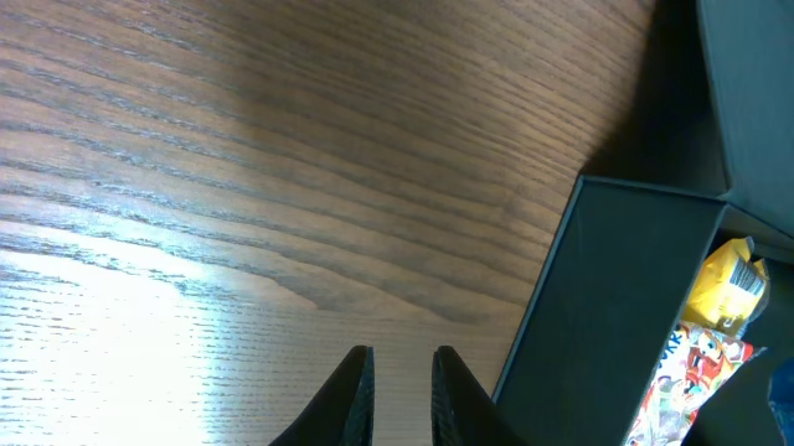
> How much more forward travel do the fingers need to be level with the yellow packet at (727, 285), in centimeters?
about 14 centimeters
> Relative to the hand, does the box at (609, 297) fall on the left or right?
right
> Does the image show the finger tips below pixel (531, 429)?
no
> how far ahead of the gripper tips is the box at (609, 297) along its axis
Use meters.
about 0.10 meters
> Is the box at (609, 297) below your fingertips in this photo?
no
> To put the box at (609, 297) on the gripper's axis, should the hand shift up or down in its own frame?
down
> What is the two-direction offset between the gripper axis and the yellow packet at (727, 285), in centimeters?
right by 21 centimeters; down by 7 centimeters
